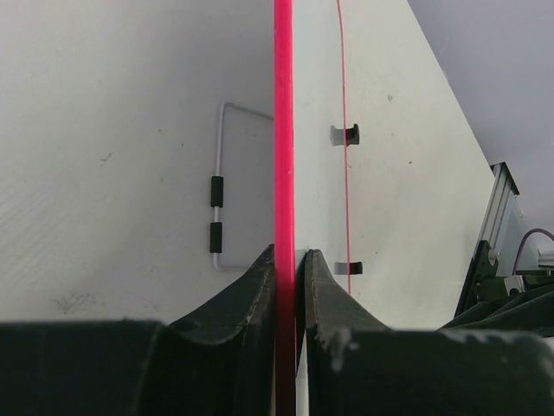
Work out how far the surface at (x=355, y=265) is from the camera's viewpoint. Roughly 42.2 centimeters.
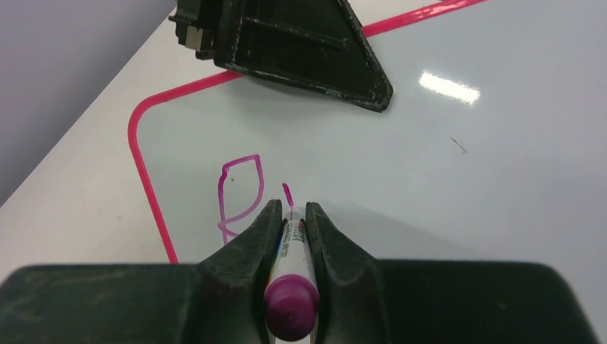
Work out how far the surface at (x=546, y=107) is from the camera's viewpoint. Roughly 15.5 centimeters.
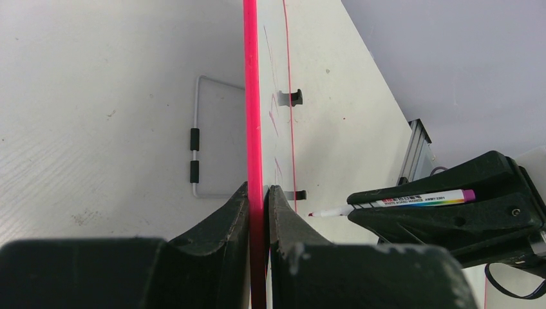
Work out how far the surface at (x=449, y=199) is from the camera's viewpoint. Roughly 22.0 centimeters.
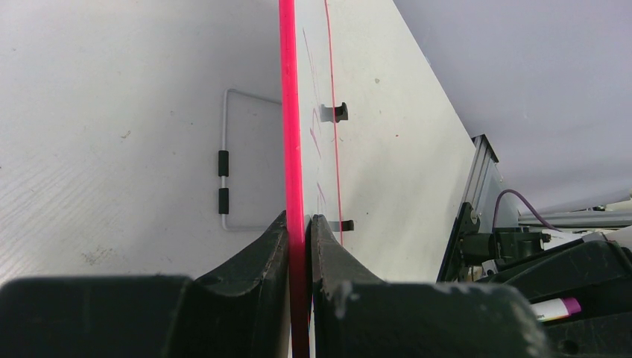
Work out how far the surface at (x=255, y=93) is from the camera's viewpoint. Roughly 37.2 centimeters.
